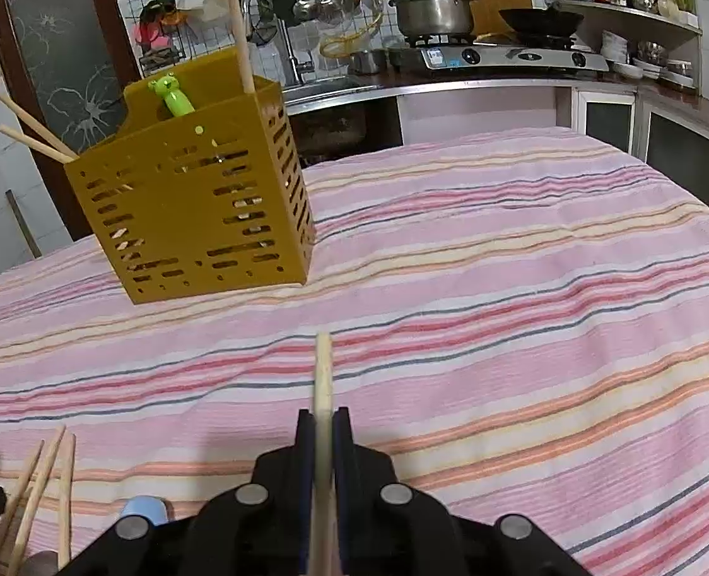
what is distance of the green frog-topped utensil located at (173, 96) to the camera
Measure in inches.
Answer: It's about 9.4 in away.
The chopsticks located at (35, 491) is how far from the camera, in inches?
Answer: 5.6 in or so.
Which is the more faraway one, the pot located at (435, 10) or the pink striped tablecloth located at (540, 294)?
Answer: The pot is farther.
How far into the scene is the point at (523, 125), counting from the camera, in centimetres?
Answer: It's roughly 107.8 cm from the lens.
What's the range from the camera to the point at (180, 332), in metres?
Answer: Roughly 0.234 m.
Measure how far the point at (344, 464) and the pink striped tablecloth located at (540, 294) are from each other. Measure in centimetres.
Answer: Around 16.9 cm, point to point.
